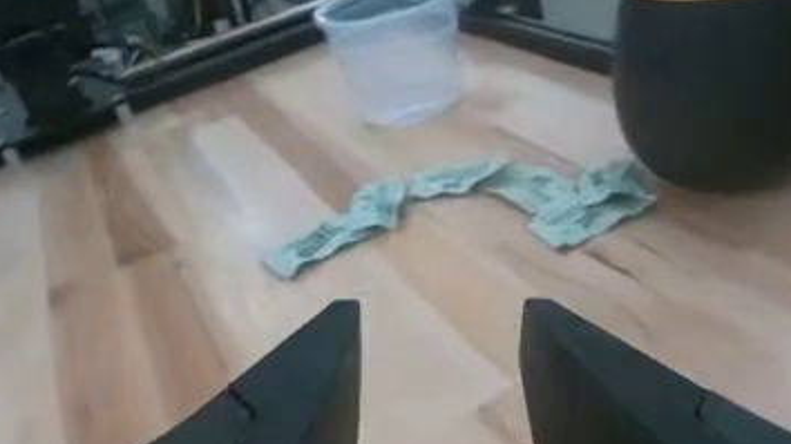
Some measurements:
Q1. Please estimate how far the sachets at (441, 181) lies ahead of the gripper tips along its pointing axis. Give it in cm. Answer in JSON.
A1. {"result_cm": 32.1}

